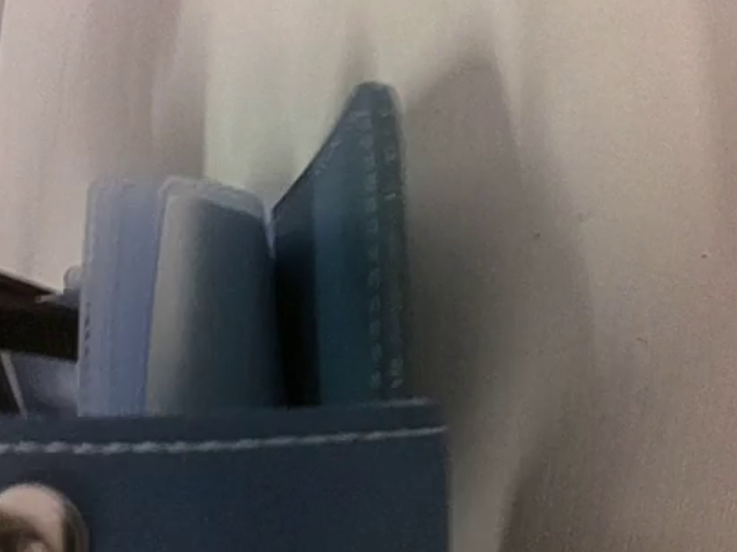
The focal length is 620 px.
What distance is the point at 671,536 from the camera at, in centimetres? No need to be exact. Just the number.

7

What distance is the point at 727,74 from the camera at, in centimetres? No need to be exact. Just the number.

7

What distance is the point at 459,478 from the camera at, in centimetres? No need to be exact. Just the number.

10

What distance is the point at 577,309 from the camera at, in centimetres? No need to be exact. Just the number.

8

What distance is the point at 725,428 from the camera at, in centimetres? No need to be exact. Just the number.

7

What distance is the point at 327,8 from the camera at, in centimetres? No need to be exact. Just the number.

12

